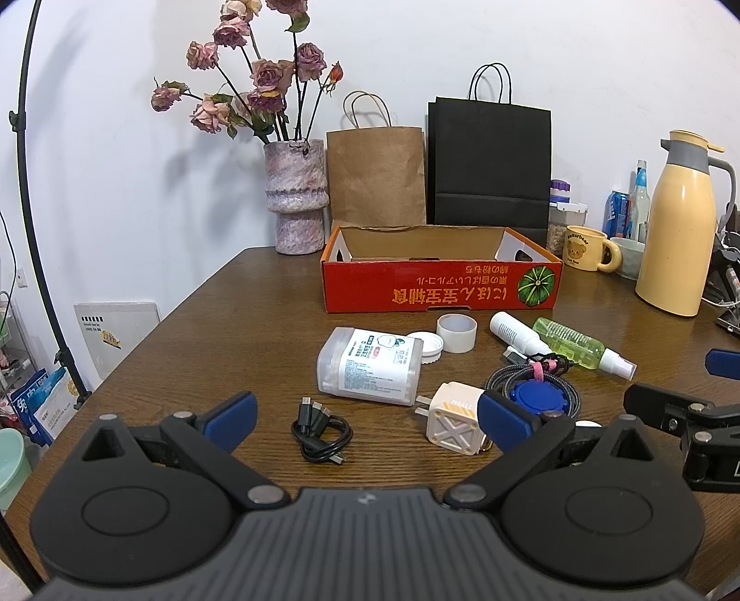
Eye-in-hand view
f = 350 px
Input: the depth at pixel 642,256?
Output: 52.5 centimeters.
Input: the depth at pixel 336,341?
Output: 30.2 centimeters.
Input: the depth at pixel 187,527?
Output: 4.4 centimeters.
Input: the depth at pixel 432,278?
Output: 43.2 centimeters.
